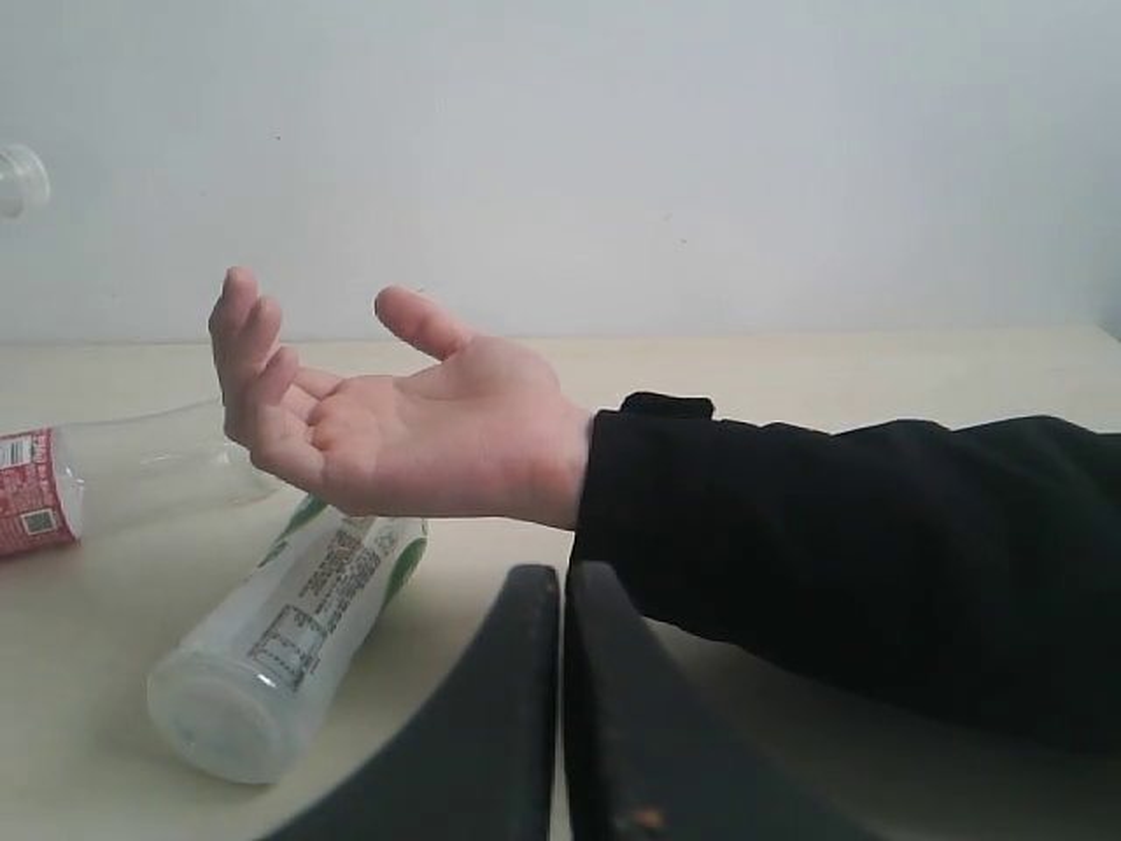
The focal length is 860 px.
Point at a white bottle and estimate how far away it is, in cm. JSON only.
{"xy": [239, 699], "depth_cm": 30.5}
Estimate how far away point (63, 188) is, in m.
0.643
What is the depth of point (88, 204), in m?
0.649
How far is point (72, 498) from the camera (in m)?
0.499
